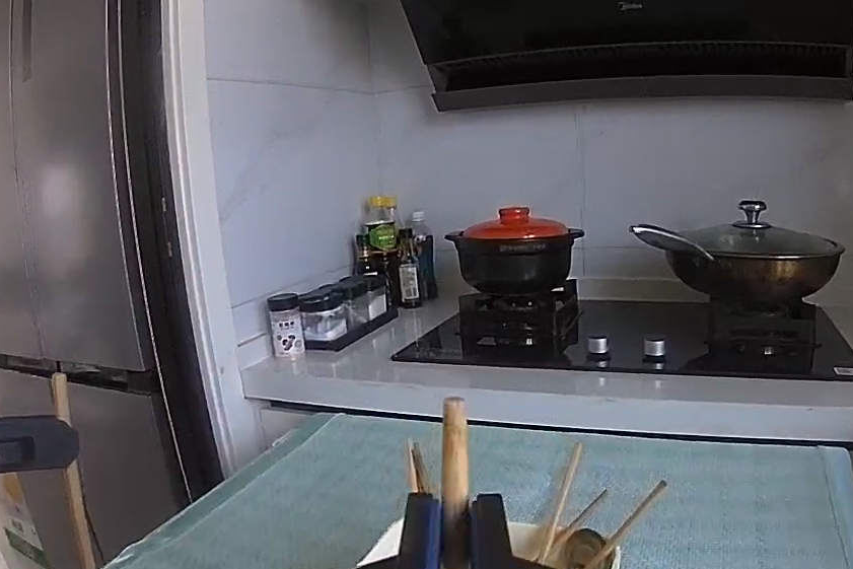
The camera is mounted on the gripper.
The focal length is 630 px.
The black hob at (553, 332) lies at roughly 105.2 cm from the camera.
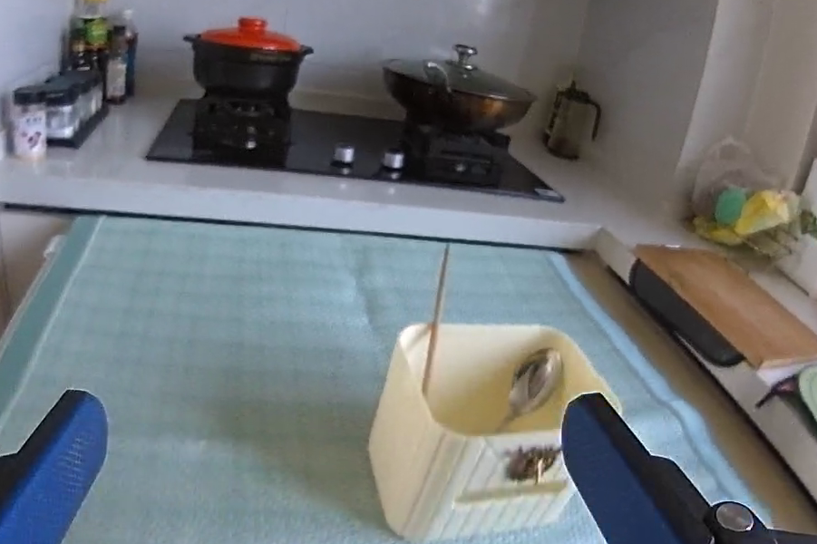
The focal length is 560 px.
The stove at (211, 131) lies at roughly 99.2 cm from the camera.
